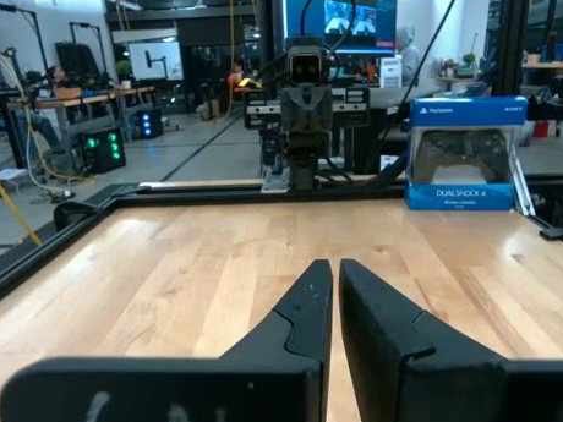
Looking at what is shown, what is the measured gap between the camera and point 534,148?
450.0 cm

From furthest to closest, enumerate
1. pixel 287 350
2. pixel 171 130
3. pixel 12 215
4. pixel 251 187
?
1. pixel 171 130
2. pixel 12 215
3. pixel 251 187
4. pixel 287 350

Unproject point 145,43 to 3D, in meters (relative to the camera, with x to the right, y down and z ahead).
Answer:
(-1.910, -2.350, 5.619)

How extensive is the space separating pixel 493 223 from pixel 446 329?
0.620 m

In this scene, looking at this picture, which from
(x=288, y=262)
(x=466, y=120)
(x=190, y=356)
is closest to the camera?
(x=190, y=356)

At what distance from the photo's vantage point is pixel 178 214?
72.2cm

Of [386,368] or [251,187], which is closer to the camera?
[386,368]

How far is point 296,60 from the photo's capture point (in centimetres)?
57.7

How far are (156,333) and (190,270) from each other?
0.129 meters

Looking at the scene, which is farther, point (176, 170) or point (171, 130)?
point (171, 130)

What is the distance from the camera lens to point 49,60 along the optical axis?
4.989 m

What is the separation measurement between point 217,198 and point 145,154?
194.29 inches

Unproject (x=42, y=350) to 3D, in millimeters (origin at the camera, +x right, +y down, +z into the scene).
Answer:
(-227, 132, 380)

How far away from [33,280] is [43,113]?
4666 mm

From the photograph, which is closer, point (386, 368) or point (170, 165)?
point (386, 368)

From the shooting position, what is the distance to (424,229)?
1.970 ft

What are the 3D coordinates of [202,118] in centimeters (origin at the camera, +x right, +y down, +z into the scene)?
(-122.5, -144.7, 623.2)

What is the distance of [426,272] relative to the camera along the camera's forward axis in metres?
0.478

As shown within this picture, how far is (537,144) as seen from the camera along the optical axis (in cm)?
470.1

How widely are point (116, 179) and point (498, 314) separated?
14.150 ft

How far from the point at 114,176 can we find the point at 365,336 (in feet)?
15.226

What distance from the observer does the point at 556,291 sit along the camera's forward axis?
420 mm

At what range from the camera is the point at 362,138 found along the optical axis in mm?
1061
